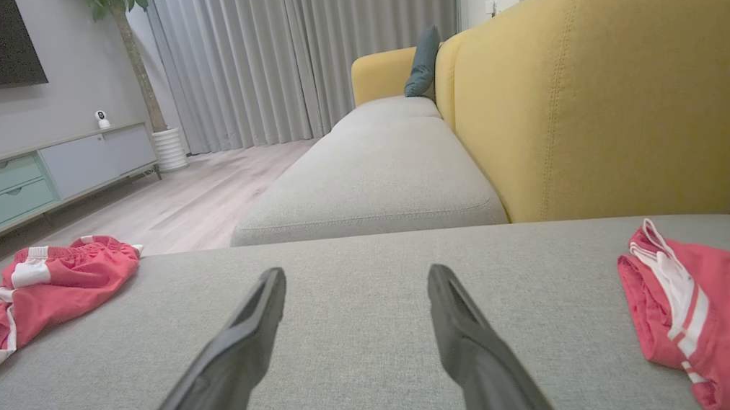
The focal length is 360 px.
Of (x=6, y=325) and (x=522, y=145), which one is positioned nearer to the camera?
(x=6, y=325)

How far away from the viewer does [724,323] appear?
0.22 m

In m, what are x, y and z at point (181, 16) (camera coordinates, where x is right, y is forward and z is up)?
(-1.834, 3.681, 1.873)

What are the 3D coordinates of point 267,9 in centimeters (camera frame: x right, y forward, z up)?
(-93.1, 358.7, 186.5)

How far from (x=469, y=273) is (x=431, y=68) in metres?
2.21

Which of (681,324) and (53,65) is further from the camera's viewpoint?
(53,65)

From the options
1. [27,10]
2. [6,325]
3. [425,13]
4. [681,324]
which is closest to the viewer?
[681,324]

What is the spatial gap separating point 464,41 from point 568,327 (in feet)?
4.75

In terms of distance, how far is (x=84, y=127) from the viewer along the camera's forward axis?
2739mm

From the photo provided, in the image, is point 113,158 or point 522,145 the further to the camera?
point 113,158

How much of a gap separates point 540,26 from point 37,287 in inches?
29.38

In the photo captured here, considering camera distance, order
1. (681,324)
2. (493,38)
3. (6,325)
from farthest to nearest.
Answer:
(493,38) → (6,325) → (681,324)

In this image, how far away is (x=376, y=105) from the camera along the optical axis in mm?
2369

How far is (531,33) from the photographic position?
23.15 inches

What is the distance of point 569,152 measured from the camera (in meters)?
0.54

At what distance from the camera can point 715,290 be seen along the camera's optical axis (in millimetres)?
256

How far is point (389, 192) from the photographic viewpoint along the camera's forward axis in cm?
71.6

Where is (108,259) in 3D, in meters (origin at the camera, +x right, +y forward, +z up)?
(-0.347, 0.458, -0.072)

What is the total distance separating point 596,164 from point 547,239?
20.7 centimetres

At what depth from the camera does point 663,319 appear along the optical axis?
0.810ft

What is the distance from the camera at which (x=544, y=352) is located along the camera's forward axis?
0.795 feet

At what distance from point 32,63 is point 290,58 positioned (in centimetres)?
208.1

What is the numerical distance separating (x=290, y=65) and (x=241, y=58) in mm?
515
